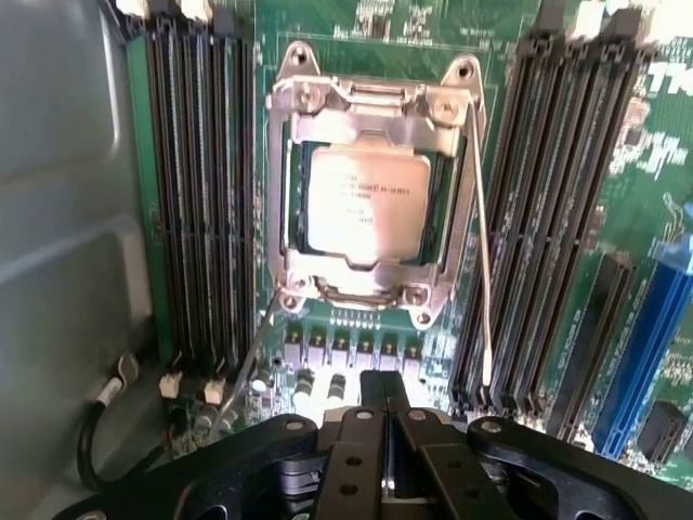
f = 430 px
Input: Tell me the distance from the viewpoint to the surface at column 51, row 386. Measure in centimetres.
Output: 14.4 cm
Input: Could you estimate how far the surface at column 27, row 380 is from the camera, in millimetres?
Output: 134 mm
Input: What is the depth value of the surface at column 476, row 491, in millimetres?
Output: 74 mm
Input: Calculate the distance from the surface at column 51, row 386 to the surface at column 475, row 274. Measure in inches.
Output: 6.2 in
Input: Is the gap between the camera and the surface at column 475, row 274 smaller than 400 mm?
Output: Yes
